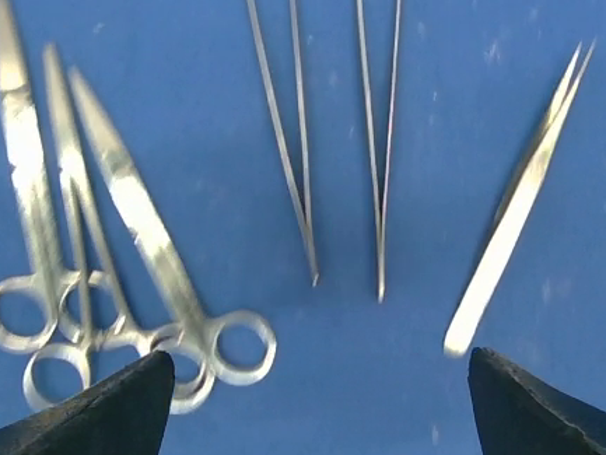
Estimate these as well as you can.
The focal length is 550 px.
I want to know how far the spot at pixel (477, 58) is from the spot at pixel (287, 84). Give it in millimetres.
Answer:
That's roughly 73 millimetres.
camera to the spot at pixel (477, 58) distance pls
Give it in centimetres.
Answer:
Maybe 20.8 centimetres.
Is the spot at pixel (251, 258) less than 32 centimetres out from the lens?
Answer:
yes
